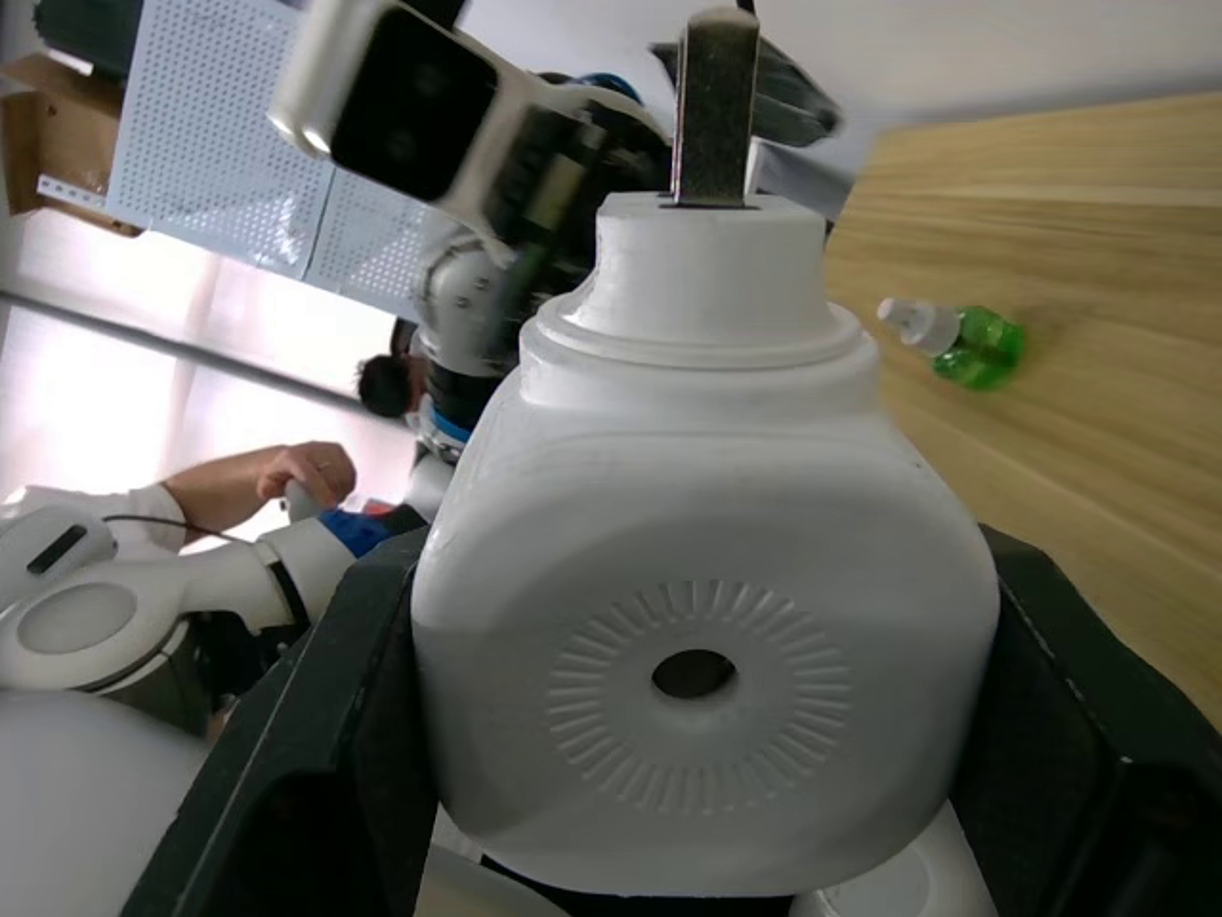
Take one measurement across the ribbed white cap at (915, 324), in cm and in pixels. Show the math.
Actual span: about 4.4 cm
Endpoints: (879, 314), (958, 337)
Span in the image = sqrt((958 - 879)^2 + (337 - 314)^2) = 82 px
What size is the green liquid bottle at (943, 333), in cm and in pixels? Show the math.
Actual span: about 8.3 cm
Endpoints: (881, 307), (1016, 365)
Span in the image = sqrt((1016 - 881)^2 + (365 - 307)^2) = 147 px
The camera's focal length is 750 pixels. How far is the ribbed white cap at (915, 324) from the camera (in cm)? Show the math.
Distance = focal length * actual span / span in the image = 750 * 4.4 / 82 = 40.2 cm
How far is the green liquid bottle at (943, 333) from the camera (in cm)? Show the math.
Distance = focal length * actual span / span in the image = 750 * 8.3 / 147 = 42.3 cm
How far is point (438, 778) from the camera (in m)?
0.078
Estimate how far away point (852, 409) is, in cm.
7.0
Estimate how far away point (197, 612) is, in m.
0.316
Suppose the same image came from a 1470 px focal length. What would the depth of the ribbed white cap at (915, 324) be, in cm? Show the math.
Distance = focal length * actual span / span in the image = 1470 * 4.4 / 82 = 78.9 cm
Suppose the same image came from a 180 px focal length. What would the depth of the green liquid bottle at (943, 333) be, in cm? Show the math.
Distance = focal length * actual span / span in the image = 180 * 8.3 / 147 = 10.2 cm
